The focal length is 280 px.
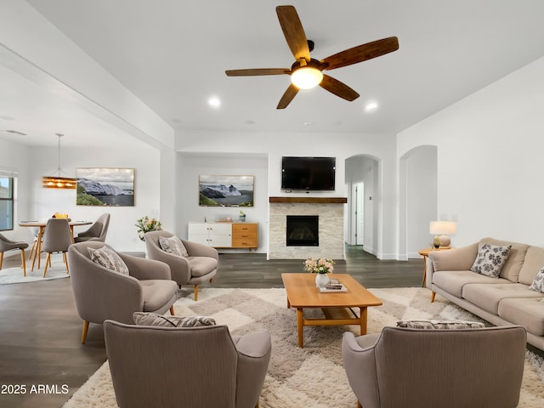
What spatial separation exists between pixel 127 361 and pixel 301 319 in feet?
5.08

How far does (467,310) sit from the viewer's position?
3.13m

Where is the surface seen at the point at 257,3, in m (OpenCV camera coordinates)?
(-0.12, -1.65, 2.27)

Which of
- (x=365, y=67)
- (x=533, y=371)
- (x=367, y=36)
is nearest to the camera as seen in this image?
(x=533, y=371)

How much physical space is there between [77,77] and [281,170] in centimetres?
407

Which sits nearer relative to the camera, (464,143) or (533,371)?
(533,371)

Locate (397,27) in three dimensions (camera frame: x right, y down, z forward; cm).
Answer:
(115, -162, 253)

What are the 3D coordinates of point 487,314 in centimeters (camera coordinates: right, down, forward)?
(211, 108, 269)

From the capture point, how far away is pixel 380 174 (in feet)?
20.8

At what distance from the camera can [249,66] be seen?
3316 mm

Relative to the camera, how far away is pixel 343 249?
20.6 feet

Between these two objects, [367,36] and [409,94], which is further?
[409,94]

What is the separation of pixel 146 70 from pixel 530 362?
15.8ft

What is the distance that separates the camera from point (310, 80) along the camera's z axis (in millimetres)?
2578

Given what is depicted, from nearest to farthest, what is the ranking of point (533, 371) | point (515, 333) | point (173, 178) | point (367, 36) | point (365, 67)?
1. point (515, 333)
2. point (533, 371)
3. point (367, 36)
4. point (365, 67)
5. point (173, 178)

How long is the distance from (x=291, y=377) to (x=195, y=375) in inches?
41.5

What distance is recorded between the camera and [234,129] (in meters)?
6.05

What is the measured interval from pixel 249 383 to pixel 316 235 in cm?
507

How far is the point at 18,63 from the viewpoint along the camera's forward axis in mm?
2283

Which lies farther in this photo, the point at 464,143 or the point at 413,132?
the point at 413,132

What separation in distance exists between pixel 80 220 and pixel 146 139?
3871 millimetres

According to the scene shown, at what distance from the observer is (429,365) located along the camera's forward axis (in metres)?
1.23

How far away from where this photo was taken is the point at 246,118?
5262mm
